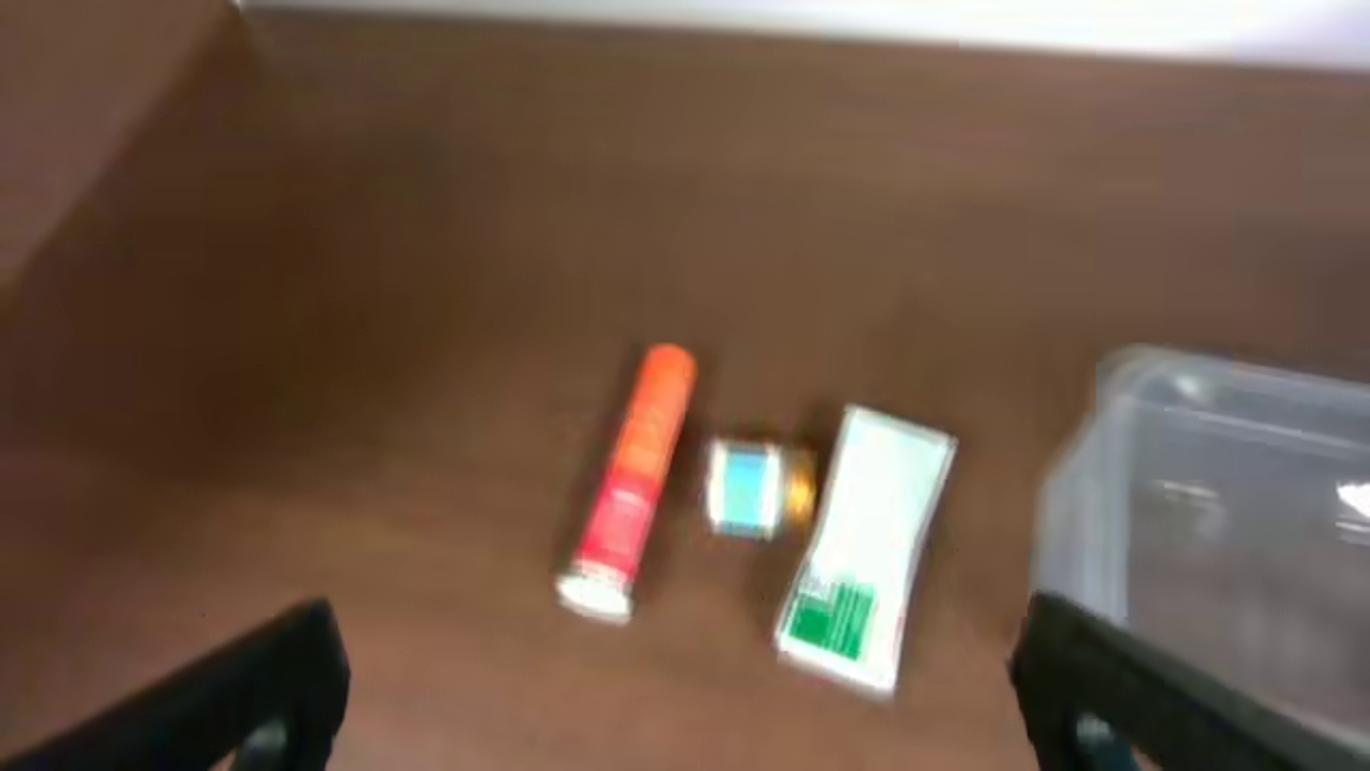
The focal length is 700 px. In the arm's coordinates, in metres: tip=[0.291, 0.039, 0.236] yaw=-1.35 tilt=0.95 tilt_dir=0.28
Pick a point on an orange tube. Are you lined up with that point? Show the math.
Orange tube: at (628, 510)
Spot straight below the gripper: (728, 717)
Offset right in the image ≈ -0.046 m
Offset up in the image ≈ 0.089 m
Image right, in the arm's axes = (cos(yaw), sin(yaw)) = (cos(-1.35), sin(-1.35)) = (0.219, -0.976)
Image up, in the arm's axes = (-sin(yaw), cos(yaw)) = (0.976, 0.219)
Move = offset right × image right + offset up × image up = -0.046 × (0.219, -0.976) + 0.089 × (0.976, 0.219) = (0.077, 0.064) m
Goal = tip + move = (0.291, 0.039) + (0.077, 0.064) = (0.368, 0.103) m
Distance to move = √(0.077² + 0.064²) = 0.100 m
Lined up (within 0.02 m)? 0.100 ≥ 0.02, so no
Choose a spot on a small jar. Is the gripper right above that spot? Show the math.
Small jar: at (748, 487)
Spot straight below the gripper: (728, 717)
Offset right in the image ≈ 0.012 m
Offset up in the image ≈ 0.097 m
Image right, in the arm's axes = (cos(yaw), sin(yaw)) = (cos(-1.35), sin(-1.35)) = (0.219, -0.976)
Image up, in the arm's axes = (-sin(yaw), cos(yaw)) = (0.976, 0.219)
Move = offset right × image right + offset up × image up = 0.012 × (0.219, -0.976) + 0.097 × (0.976, 0.219) = (0.097, 0.010) m
Goal = tip + move = (0.291, 0.039) + (0.097, 0.010) = (0.388, 0.049) m
Distance to move = √(0.097² + 0.010²) = 0.098 m
Lined up (within 0.02 m)? 0.098 ≥ 0.02, so no
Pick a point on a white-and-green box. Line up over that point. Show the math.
White-and-green box: at (861, 549)
Spot straight below the gripper: (728, 717)
Offset right in the image ≈ 0.062 m
Offset up in the image ≈ 0.068 m
Image right, in the arm's axes = (cos(yaw), sin(yaw)) = (cos(-1.35), sin(-1.35)) = (0.219, -0.976)
Image up, in the arm's axes = (-sin(yaw), cos(yaw)) = (0.976, 0.219)
Move = offset right × image right + offset up × image up = 0.062 × (0.219, -0.976) + 0.068 × (0.976, 0.219) = (0.080, -0.046) m
Goal = tip + move = (0.291, 0.039) + (0.080, -0.046) = (0.371, -0.007) m
Distance to move = √(0.080² + (-0.046)²) = 0.092 m
Lined up before moving (within 0.02 m)? 0.092 ≥ 0.02, so no
